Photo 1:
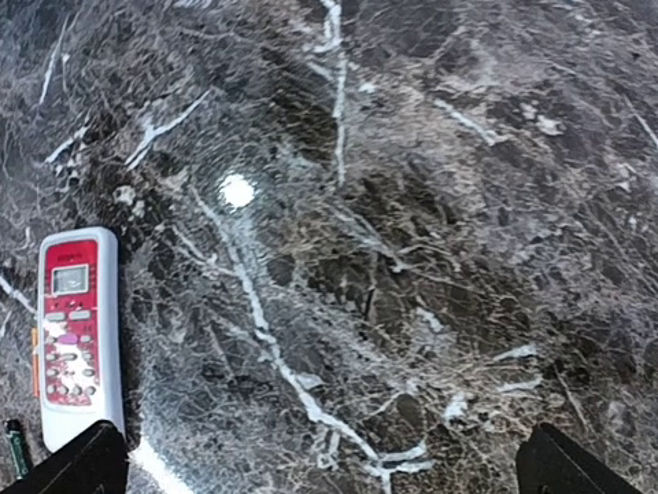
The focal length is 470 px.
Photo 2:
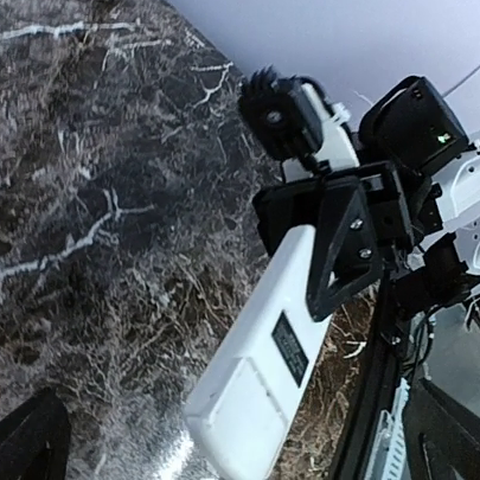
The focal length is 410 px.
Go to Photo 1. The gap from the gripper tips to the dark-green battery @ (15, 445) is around 25.7 cm.
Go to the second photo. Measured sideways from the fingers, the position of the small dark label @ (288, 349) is 2.4 cm to the right.
